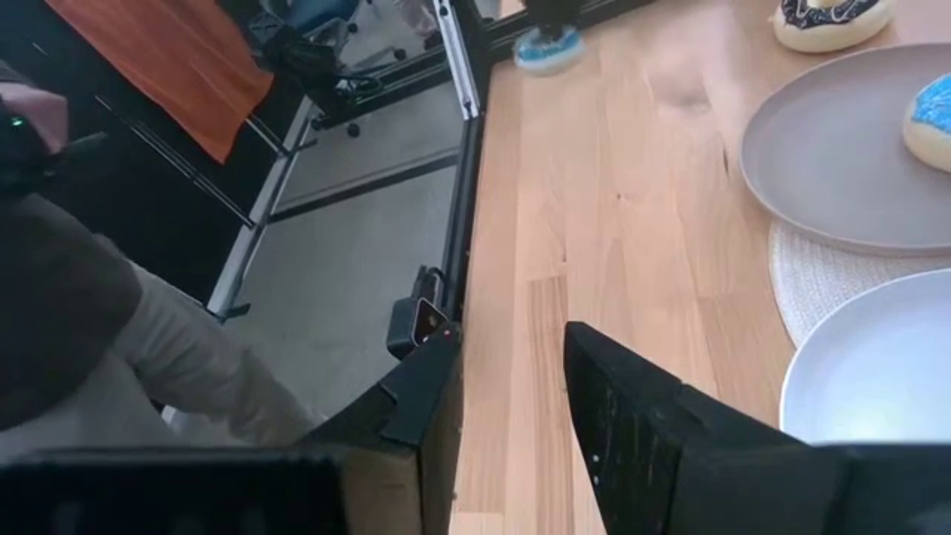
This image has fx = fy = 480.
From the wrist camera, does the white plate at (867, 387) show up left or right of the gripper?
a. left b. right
b
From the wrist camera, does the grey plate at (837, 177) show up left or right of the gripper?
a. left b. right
b
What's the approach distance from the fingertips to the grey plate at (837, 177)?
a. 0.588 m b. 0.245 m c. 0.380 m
b
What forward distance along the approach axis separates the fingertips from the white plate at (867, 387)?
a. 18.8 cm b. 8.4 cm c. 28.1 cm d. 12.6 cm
d
